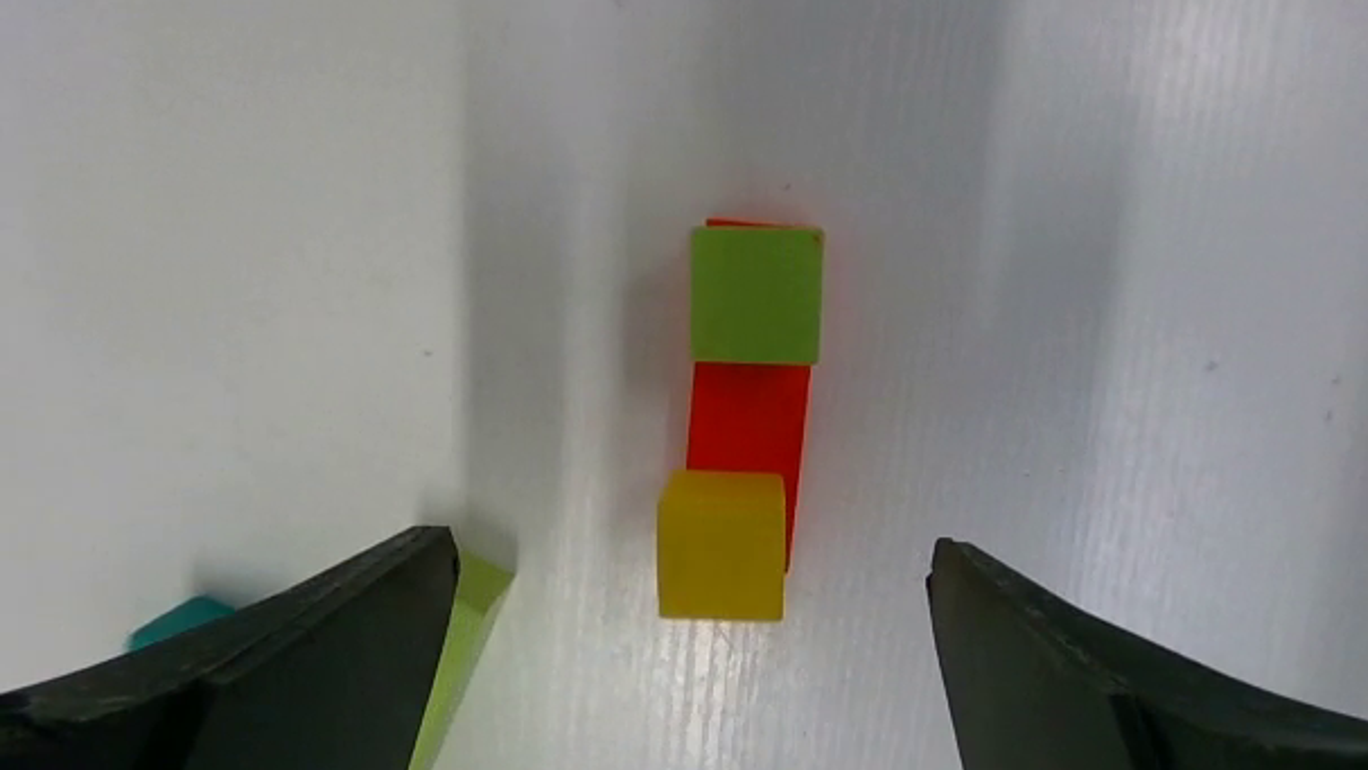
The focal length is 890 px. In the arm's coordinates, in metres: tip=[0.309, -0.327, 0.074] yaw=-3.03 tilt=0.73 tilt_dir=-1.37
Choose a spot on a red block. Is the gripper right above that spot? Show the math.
Red block: pixel (750, 407)
Where the gripper would land: (699, 529)
Error right in the picture ≈ 0.008 m
Error up in the picture ≈ 0.021 m
Picture right, in the arm's axes = (cos(yaw), sin(yaw)) = (cos(-3.03), sin(-3.03)) = (-0.994, -0.111)
Picture up, in the arm's axes = (-sin(yaw), cos(yaw)) = (0.111, -0.994)
Move = error right × picture right + error up × picture up = 0.008 × (-0.994, -0.111) + 0.021 × (0.111, -0.994) = (-0.006, -0.022) m
Goal = tip + move = (0.309, -0.327) + (-0.006, -0.022) = (0.303, -0.349) m
Length of the move = √((-0.006)² + (-0.022)²) = 0.023 m
Lined up (within 0.02 m)? 0.023 ≥ 0.02, so no
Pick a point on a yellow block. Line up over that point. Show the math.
Yellow block: pixel (718, 520)
Where the gripper would land: (699, 529)
Error right in the picture ≈ 0.003 m
Error up in the picture ≈ 0.003 m
Picture right, in the arm's axes = (cos(yaw), sin(yaw)) = (cos(-3.03), sin(-3.03)) = (-0.994, -0.111)
Picture up, in the arm's axes = (-sin(yaw), cos(yaw)) = (0.111, -0.994)
Move = error right × picture right + error up × picture up = 0.003 × (-0.994, -0.111) + 0.003 × (0.111, -0.994) = (-0.003, -0.003) m
Goal = tip + move = (0.309, -0.327) + (-0.003, -0.003) = (0.306, -0.330) m
Length of the move = √((-0.003)² + (-0.003)²) = 0.004 m
Lined up already (within 0.02 m)? 0.004 < 0.02, so yes
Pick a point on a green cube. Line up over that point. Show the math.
Green cube: pixel (755, 276)
Where the gripper would land: (699, 529)
Error right in the picture ≈ 0.010 m
Error up in the picture ≈ 0.048 m
Picture right, in the arm's axes = (cos(yaw), sin(yaw)) = (cos(-3.03), sin(-3.03)) = (-0.994, -0.111)
Picture up, in the arm's axes = (-sin(yaw), cos(yaw)) = (0.111, -0.994)
Move = error right × picture right + error up × picture up = 0.010 × (-0.994, -0.111) + 0.048 × (0.111, -0.994) = (-0.005, -0.049) m
Goal = tip + move = (0.309, -0.327) + (-0.005, -0.049) = (0.304, -0.376) m
Length of the move = √((-0.005)² + (-0.049)²) = 0.049 m
Lined up already (within 0.02 m)? 0.049 ≥ 0.02, so no
